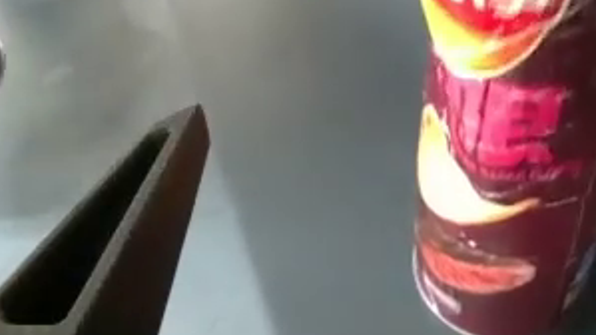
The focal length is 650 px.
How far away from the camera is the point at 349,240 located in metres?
0.270

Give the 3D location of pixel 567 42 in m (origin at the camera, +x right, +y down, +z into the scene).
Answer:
(0.052, -0.024, 0.120)

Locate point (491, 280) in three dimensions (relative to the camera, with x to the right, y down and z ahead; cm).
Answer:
(6.0, 3.5, 19.7)

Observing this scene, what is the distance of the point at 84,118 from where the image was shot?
1.085 ft

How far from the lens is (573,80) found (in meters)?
0.127

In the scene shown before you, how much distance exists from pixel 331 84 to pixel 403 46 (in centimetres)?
4.2

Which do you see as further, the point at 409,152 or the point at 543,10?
the point at 409,152

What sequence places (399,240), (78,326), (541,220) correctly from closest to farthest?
(78,326) < (541,220) < (399,240)

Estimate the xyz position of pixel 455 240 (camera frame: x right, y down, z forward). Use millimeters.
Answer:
(47, 22, 190)

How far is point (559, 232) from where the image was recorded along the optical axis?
172 mm

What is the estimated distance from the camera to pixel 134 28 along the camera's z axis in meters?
0.363

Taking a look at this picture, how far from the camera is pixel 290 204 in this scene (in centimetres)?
28.5

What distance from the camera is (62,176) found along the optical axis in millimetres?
313

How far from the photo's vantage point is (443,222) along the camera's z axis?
189 mm

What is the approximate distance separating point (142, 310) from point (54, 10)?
0.321 metres

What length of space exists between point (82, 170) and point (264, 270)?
0.101 metres

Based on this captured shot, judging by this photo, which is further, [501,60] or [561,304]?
[561,304]

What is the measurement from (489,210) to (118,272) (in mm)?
108

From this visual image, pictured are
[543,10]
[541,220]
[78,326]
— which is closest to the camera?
[78,326]

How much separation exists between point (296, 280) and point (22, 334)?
187mm

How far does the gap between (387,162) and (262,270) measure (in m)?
0.072

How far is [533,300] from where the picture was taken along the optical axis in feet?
0.668
